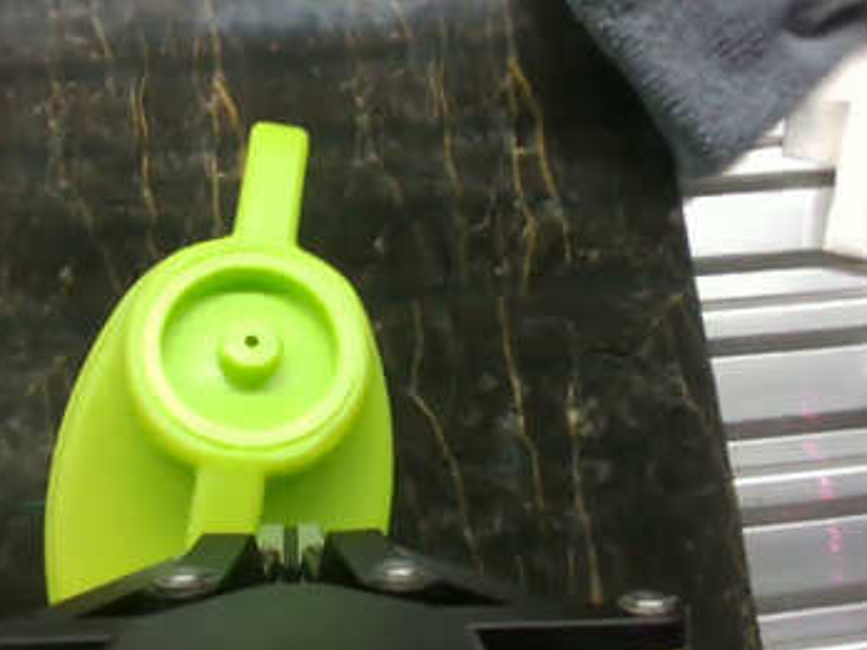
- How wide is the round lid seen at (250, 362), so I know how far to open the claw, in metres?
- about 0.074 metres
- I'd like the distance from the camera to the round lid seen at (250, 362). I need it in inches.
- about 13.8 inches
